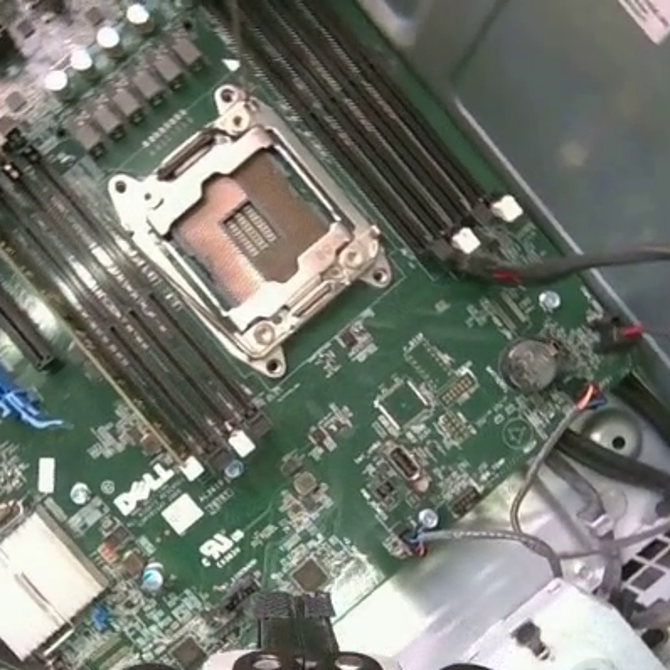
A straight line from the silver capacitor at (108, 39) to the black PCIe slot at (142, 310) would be 11 centimeters long.
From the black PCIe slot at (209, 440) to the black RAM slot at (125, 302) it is 6 centimeters.
